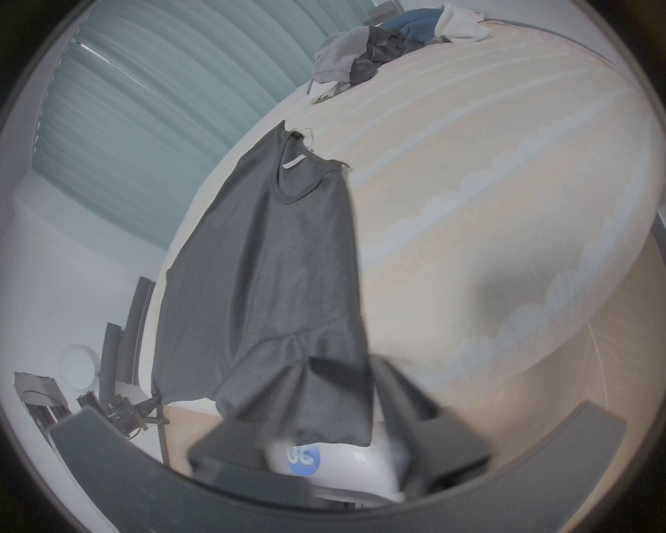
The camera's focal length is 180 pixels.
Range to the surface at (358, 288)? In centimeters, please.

About 10.5 centimeters from the camera.

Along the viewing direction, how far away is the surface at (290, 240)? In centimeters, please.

About 15.5 centimeters.

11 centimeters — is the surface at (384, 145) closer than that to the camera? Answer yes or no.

no

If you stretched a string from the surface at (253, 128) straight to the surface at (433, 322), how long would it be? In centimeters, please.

The distance is about 125.8 centimeters.

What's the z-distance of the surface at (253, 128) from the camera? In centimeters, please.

Its depth is about 85.1 centimeters.

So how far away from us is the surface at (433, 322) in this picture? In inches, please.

Roughly 3.0 inches.

